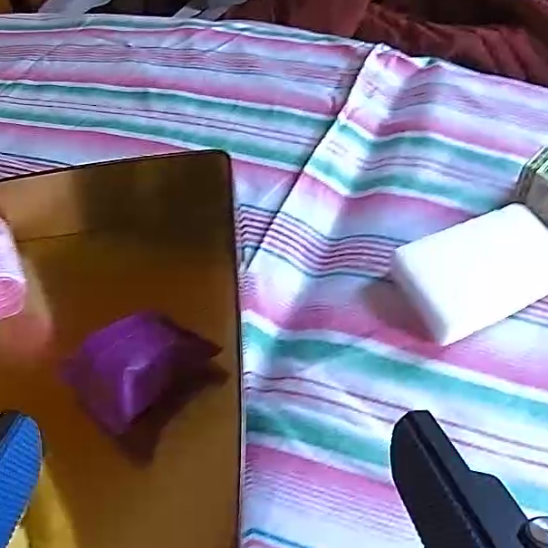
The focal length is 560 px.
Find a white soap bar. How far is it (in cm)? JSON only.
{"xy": [465, 278], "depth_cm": 26.3}
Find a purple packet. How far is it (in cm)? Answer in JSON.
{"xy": [133, 360], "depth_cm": 25.1}
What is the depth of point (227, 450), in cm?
24.9
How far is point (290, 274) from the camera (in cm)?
31.5
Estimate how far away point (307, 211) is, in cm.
34.2
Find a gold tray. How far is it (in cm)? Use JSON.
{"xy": [113, 241], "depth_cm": 35.2}
